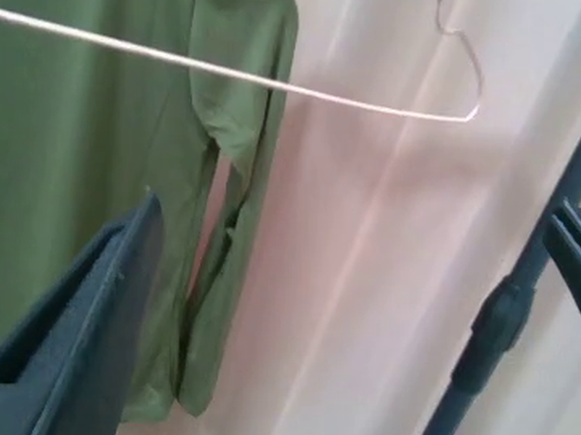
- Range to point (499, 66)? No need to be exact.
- The depth is 52 cm.
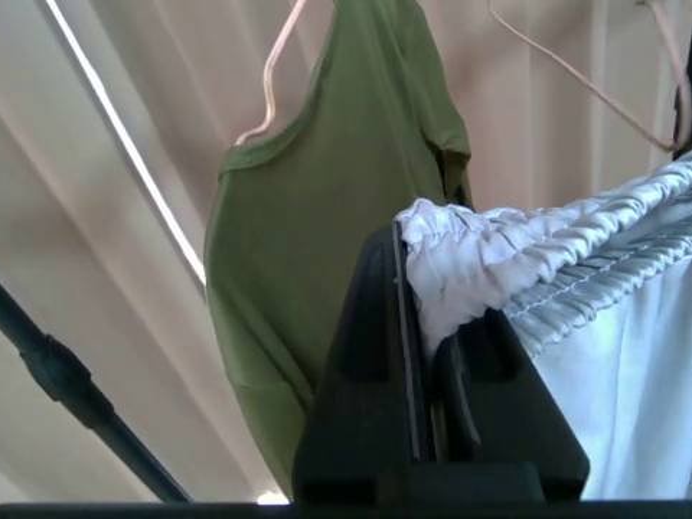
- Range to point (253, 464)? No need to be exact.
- The depth is 86 cm.
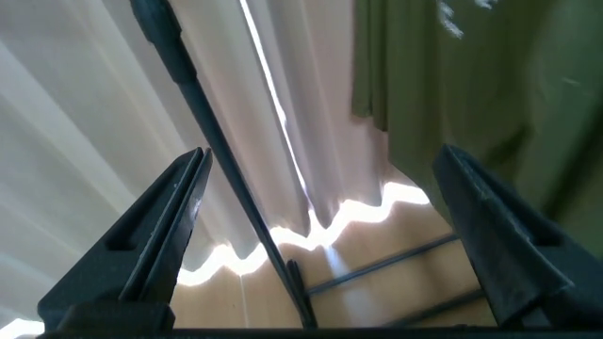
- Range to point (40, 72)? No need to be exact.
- The depth is 47 cm.
